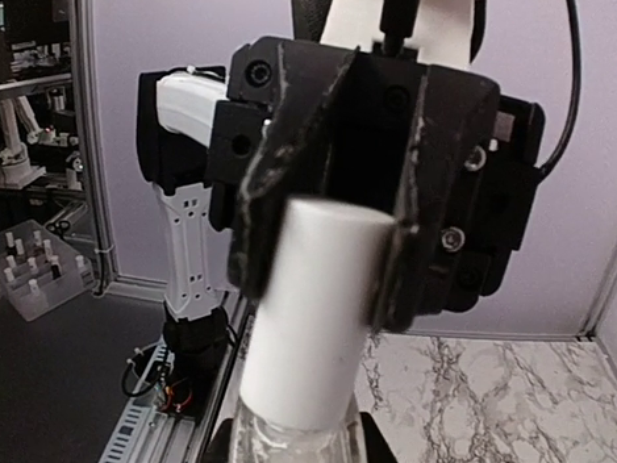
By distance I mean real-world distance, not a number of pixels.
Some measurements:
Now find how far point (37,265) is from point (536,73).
96.3 centimetres
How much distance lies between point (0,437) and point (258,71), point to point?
66.6 centimetres
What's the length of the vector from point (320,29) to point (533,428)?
67.4 centimetres
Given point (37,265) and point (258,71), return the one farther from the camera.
point (37,265)
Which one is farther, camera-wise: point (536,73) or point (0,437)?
point (536,73)
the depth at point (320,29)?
19.9 centimetres
